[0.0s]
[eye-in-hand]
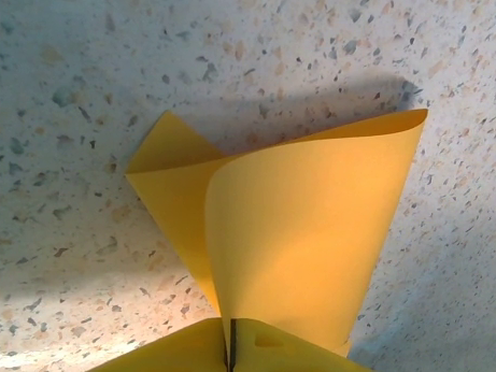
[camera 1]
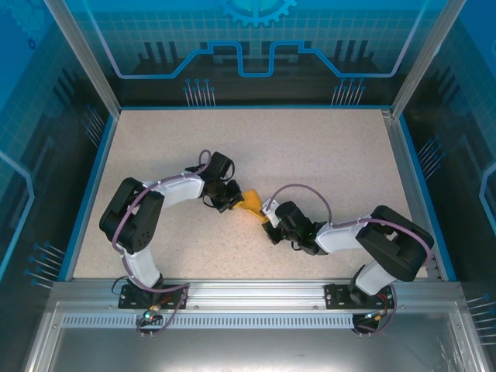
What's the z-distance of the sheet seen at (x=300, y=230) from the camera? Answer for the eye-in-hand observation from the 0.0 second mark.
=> About 0.113 metres
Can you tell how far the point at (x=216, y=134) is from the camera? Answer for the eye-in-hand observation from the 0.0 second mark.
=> About 0.090 metres
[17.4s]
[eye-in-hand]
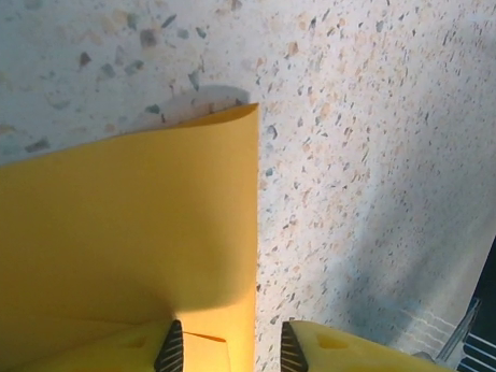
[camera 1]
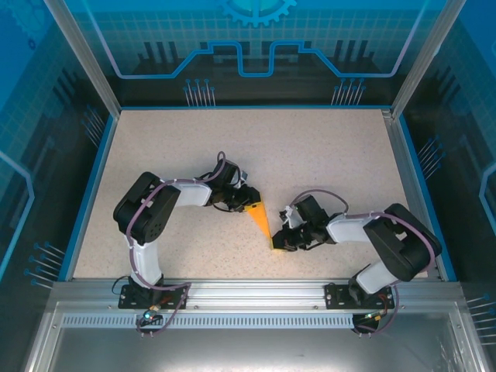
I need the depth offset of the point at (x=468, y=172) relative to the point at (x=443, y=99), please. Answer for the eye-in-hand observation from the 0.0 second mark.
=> About 0.032 metres
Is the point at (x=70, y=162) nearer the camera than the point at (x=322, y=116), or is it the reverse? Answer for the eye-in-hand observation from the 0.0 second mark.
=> The point at (x=70, y=162)
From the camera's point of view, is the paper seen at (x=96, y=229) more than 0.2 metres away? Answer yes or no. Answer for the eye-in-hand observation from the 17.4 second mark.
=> No
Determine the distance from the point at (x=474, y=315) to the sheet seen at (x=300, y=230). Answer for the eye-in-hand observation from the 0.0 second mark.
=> About 0.208 metres
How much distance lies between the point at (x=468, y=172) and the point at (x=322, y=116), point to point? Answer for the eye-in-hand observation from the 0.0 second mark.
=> About 0.086 metres
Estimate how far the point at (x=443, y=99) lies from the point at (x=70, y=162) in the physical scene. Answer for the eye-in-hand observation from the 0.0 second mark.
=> About 0.108 metres
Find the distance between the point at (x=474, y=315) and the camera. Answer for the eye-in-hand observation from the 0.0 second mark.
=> About 0.264 metres
